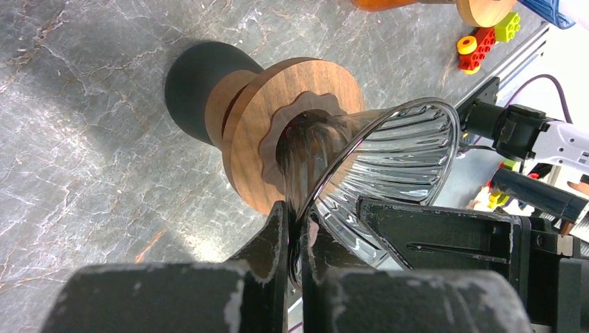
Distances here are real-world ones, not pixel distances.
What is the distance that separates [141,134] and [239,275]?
0.867 feet

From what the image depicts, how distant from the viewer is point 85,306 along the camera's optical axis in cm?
3.1

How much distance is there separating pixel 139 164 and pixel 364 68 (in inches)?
11.18

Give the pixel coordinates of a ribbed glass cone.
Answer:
[396, 156]

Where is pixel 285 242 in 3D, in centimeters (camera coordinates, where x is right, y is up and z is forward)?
(-0.4, -2.3, 9.2)

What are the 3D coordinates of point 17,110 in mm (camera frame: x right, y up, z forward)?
(-195, 39, 207)

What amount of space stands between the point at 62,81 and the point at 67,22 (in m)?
0.04

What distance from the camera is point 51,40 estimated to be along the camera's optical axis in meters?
0.20

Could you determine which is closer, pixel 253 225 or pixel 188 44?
pixel 188 44

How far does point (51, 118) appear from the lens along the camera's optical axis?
219mm

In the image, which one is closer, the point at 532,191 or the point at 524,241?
the point at 524,241

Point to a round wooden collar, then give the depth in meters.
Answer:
[250,125], 0.154 meters

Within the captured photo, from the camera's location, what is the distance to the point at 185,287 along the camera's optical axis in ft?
0.10

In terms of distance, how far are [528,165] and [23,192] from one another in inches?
51.28

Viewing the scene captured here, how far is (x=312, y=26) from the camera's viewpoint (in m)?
0.32

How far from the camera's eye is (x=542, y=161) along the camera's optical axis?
48.0cm

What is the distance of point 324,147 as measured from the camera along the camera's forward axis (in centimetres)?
13.8

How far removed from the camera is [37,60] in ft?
0.66

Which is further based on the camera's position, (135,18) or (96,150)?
(96,150)
